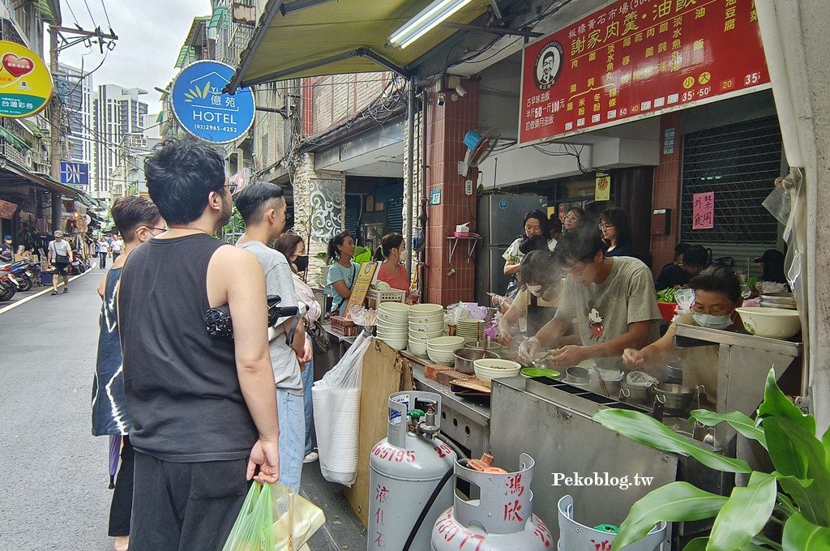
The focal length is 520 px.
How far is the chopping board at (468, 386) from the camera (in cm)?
307.6
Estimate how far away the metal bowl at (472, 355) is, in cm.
367.3
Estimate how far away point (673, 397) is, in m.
2.402
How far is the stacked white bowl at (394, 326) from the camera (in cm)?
428.9
